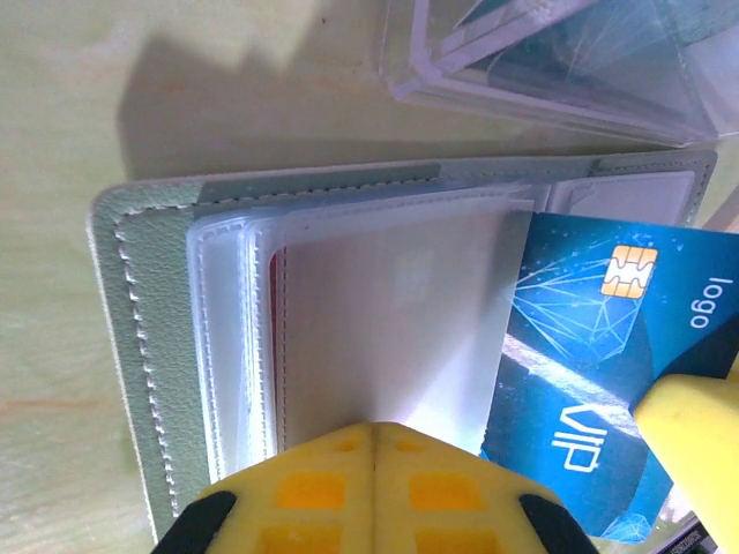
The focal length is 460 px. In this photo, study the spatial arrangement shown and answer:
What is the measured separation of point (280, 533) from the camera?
0.191 ft

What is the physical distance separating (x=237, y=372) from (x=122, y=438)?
24mm

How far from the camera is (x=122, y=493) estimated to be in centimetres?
8.2

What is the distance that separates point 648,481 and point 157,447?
0.104 metres

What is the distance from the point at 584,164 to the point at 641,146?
0.084 feet

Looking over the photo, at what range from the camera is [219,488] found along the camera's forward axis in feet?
0.216

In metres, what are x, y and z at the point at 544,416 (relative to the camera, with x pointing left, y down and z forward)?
(-0.040, 0.032, 0.104)

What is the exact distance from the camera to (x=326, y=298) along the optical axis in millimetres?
76

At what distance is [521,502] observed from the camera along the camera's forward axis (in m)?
0.062

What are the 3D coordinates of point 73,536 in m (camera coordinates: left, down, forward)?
(0.053, 0.046, 0.080)

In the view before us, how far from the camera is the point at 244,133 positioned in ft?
0.221

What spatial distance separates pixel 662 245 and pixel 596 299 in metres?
0.016

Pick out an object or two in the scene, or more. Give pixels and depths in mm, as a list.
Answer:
- card holder (127,346): 70 mm

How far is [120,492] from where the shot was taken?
8.2 centimetres

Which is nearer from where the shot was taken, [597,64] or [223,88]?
[223,88]

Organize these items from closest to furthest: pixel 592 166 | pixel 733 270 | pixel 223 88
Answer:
1. pixel 223 88
2. pixel 733 270
3. pixel 592 166

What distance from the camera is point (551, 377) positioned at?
102 millimetres

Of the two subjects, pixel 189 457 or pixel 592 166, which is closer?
pixel 189 457
